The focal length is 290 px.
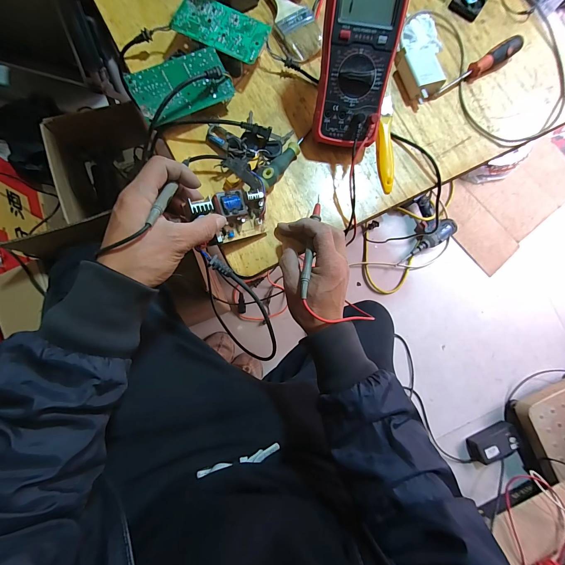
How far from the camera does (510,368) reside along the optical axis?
3.074 ft

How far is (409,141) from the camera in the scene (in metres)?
0.431

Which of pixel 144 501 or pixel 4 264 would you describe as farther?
pixel 4 264

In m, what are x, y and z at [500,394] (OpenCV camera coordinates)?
(0.699, 0.358, 0.923)

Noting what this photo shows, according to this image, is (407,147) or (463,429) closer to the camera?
(407,147)

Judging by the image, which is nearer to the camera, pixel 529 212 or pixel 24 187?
pixel 24 187

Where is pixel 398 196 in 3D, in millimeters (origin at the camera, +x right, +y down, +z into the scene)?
(166, -124, 414)

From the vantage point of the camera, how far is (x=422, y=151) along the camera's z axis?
427 mm

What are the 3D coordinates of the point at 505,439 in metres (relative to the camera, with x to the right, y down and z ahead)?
(0.664, 0.468, 0.857)

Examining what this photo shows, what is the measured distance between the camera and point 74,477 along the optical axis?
242mm

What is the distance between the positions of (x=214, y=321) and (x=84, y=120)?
0.671 meters

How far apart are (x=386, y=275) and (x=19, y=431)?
0.928 metres

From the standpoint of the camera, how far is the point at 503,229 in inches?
39.80

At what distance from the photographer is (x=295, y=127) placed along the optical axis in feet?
1.362

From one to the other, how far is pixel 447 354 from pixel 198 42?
3.326 feet

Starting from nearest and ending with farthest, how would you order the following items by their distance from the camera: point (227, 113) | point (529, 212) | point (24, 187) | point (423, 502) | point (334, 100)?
point (423, 502)
point (334, 100)
point (227, 113)
point (24, 187)
point (529, 212)

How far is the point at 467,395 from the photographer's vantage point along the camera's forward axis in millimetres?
916

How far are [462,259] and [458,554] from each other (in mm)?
928

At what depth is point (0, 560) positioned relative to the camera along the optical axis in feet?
0.593

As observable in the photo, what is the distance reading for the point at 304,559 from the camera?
24.8 cm

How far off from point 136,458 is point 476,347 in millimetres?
1009

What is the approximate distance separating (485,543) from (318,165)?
44.8 centimetres

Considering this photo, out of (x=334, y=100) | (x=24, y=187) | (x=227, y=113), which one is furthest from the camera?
(x=24, y=187)
